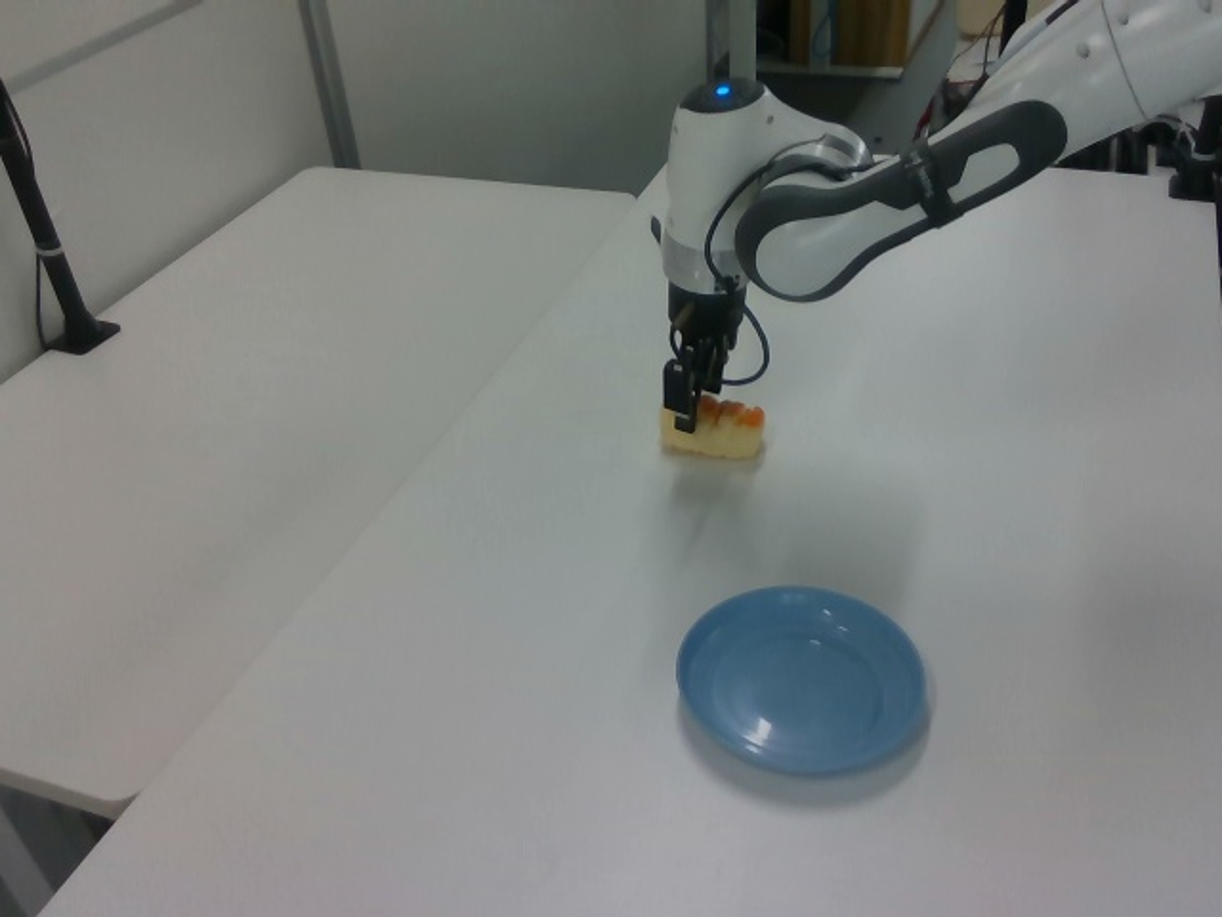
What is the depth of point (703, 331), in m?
1.103
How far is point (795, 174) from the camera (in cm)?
93.8
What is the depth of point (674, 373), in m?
1.109
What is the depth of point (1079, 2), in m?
0.846
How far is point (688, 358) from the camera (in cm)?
111.7
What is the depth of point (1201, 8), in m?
0.796
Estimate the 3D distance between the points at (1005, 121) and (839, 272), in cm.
16.4
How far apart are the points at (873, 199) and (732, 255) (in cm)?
18.0
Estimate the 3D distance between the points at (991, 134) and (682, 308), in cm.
33.9
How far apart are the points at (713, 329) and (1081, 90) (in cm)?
38.5
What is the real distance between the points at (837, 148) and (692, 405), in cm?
29.9
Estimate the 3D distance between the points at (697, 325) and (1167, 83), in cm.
43.9
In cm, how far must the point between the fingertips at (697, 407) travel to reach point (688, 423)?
4.5
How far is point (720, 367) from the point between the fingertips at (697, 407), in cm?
4.8
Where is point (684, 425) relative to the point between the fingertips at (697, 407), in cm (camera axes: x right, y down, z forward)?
-1.7, 1.9, -4.1
